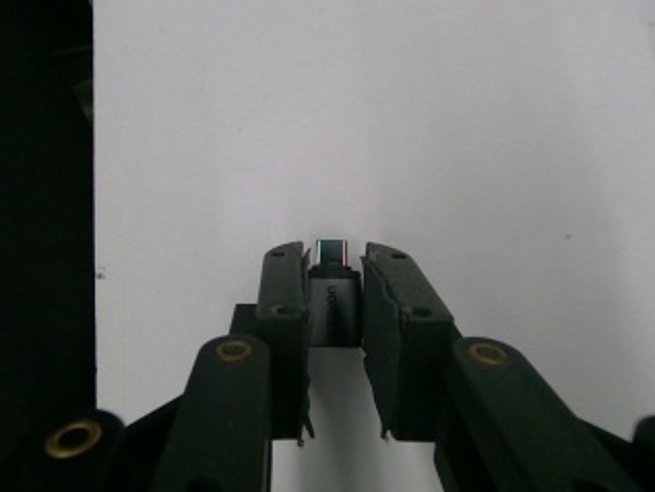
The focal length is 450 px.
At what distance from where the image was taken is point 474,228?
0.419 ft

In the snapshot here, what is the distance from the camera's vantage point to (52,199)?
145 mm

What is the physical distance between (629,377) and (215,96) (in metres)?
0.14

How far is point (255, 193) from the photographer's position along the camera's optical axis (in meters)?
0.13

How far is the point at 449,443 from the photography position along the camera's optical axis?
69mm

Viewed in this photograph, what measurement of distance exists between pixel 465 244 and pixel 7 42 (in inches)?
7.07

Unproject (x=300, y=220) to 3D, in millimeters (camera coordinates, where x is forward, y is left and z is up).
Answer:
(127, 8, 7)

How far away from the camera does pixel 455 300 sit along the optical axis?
123mm

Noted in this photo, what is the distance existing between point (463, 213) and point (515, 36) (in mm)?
60

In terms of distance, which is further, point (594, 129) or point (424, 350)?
point (594, 129)

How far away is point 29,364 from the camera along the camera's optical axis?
131 millimetres

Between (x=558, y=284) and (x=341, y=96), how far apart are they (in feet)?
0.26

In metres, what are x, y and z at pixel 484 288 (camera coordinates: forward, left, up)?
(0.124, -0.042, -0.011)

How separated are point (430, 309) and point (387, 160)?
0.07 meters

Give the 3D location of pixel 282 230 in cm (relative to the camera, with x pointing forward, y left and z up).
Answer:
(12.7, 1.3, 0.4)

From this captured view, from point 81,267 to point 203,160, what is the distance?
0.179 feet

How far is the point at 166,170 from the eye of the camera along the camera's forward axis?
0.427ft

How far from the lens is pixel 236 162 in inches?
5.16

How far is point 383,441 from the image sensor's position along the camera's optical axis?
115mm

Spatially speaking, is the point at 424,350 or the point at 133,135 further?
the point at 133,135
